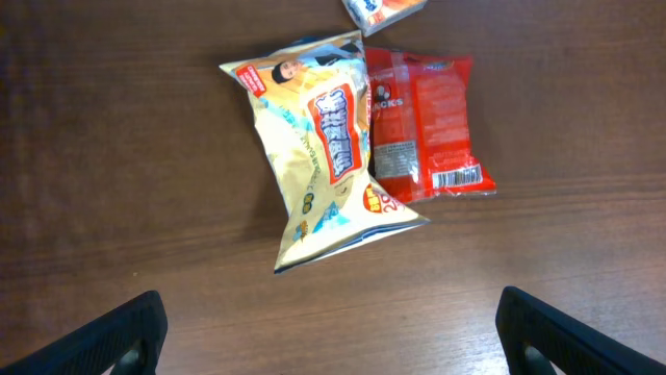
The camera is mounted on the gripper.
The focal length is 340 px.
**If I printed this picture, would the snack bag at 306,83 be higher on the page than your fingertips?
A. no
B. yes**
B. yes

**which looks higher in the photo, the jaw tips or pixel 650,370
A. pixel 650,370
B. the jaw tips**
B. the jaw tips

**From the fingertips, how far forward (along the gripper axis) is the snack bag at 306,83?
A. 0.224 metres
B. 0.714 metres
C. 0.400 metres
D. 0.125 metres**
A. 0.224 metres

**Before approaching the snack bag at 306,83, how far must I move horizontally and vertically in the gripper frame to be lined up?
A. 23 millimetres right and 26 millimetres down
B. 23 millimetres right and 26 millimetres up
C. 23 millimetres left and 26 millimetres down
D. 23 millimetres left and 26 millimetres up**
D. 23 millimetres left and 26 millimetres up

